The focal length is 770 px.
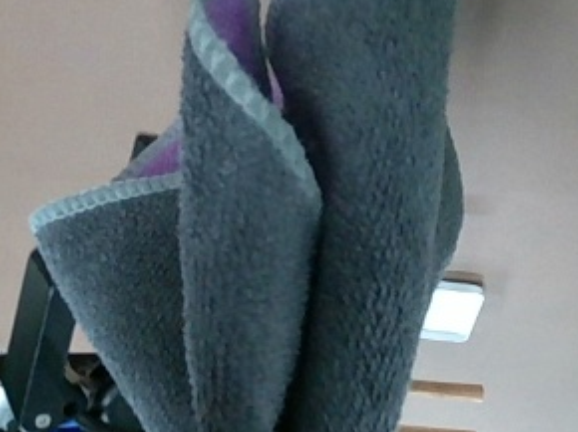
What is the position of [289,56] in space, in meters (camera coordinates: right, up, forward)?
(0.000, 0.031, 0.151)

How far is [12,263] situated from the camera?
761mm

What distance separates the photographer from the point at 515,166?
21.07 inches

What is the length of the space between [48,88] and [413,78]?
0.447 meters

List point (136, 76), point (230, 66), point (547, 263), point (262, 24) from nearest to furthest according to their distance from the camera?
point (230, 66) < point (262, 24) < point (136, 76) < point (547, 263)

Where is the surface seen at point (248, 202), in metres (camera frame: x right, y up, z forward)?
(-0.007, 0.003, 0.139)

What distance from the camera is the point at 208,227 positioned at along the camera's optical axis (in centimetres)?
14.1

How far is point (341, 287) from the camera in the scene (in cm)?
14.8

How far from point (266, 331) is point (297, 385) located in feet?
0.050

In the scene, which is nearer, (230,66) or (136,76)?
(230,66)

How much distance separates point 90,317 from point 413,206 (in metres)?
0.076

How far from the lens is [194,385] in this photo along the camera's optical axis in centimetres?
14.7

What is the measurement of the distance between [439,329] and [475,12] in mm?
361

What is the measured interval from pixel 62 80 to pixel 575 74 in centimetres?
33.8

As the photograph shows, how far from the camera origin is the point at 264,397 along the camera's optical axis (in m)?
0.145

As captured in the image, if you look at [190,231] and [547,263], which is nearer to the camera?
[190,231]

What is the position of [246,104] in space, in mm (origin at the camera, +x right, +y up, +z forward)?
(-8, 20, 136)

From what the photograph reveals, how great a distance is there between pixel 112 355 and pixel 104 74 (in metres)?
0.385

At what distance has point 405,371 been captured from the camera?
0.152 meters

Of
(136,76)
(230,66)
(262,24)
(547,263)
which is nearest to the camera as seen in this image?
(230,66)

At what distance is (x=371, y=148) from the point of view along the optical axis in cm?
14.6

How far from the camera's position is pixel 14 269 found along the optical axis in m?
0.769
